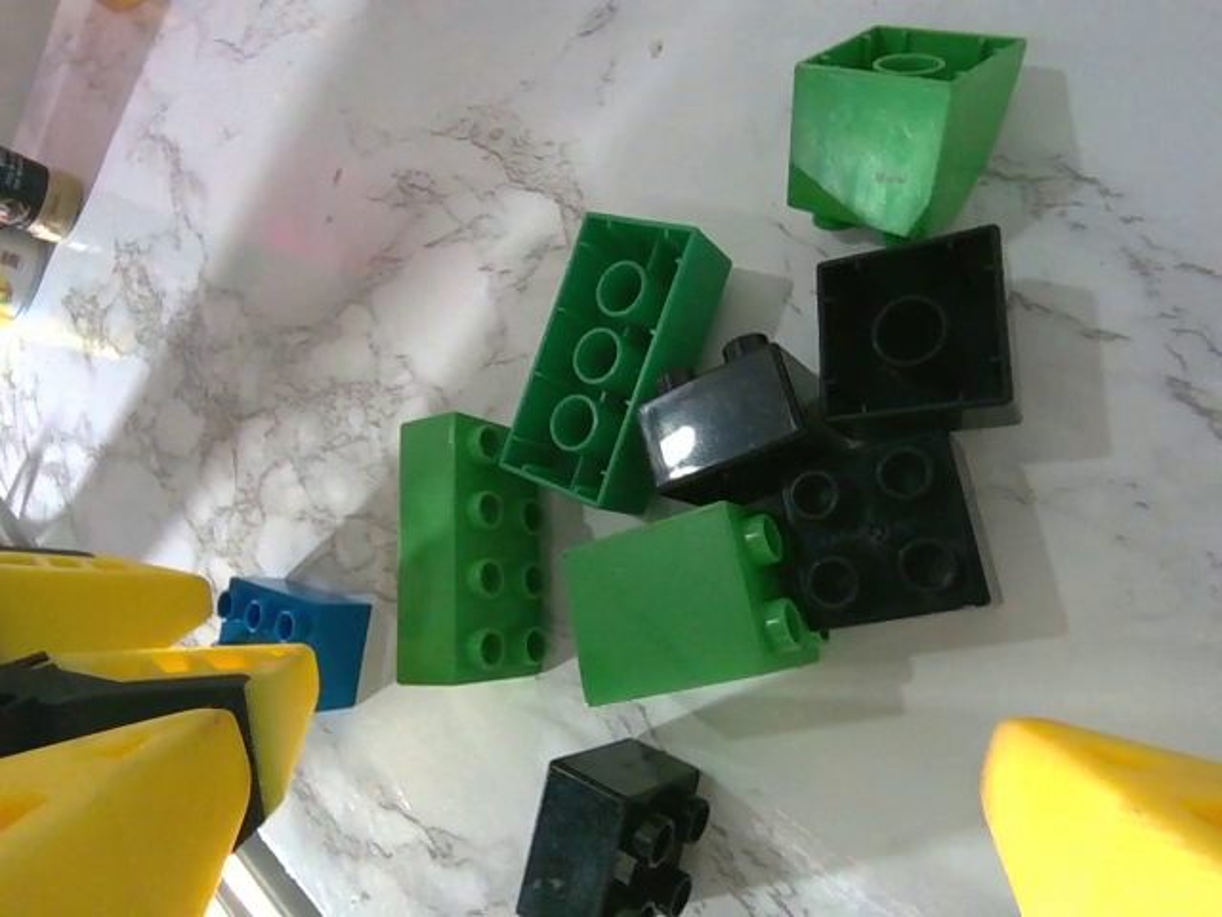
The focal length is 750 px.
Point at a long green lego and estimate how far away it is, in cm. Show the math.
Pixel: (676, 600)
Edge pixels: (574, 621), (778, 580)
Apparent span = √((778 − 574)² + (621 − 580)²) = 208 px
True span ≈ 4.1 cm
Depth = focal length × true span ÷ apparent span = 750 × 4.1 ÷ 208 = 14.8 cm
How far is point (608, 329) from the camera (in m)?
0.169
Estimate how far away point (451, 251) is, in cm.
23.5
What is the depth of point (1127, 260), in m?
0.135
